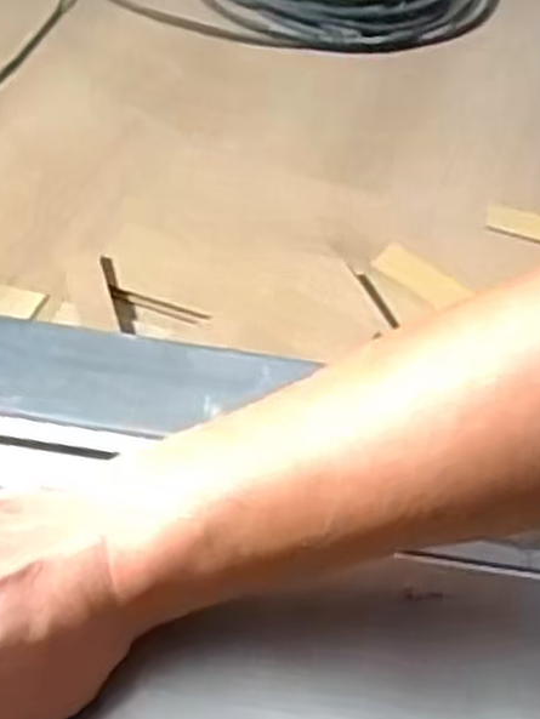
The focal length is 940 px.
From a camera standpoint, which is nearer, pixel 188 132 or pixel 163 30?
pixel 188 132

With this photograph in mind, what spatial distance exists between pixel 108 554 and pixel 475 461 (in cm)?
13.3

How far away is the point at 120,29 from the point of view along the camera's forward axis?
1.144m

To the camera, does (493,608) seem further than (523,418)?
Yes

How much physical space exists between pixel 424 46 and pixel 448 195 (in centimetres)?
27.8

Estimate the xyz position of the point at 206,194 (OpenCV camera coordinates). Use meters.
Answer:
(-0.063, -0.164, 0.930)

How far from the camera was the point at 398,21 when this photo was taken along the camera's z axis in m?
1.153

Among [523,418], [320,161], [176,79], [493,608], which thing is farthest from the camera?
[176,79]

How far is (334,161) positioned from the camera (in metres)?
0.969

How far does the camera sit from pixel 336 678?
375 mm

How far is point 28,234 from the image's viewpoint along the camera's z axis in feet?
3.007

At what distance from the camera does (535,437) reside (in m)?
0.291

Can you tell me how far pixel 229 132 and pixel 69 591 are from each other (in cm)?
72.4

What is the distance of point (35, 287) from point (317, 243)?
26.4 centimetres

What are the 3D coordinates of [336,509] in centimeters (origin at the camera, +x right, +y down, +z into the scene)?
(2.2, 5.0, 31.8)

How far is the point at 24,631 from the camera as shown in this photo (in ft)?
1.100

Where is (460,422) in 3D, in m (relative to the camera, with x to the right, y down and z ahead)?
(0.061, 0.020, 0.300)

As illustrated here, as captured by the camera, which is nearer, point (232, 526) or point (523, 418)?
point (523, 418)

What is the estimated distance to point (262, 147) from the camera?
968 millimetres

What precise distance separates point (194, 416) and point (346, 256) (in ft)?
1.571

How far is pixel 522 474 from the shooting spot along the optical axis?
0.298 metres

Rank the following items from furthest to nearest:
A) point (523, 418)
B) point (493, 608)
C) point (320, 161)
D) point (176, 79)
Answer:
point (176, 79), point (320, 161), point (493, 608), point (523, 418)

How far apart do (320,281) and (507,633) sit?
0.492 meters
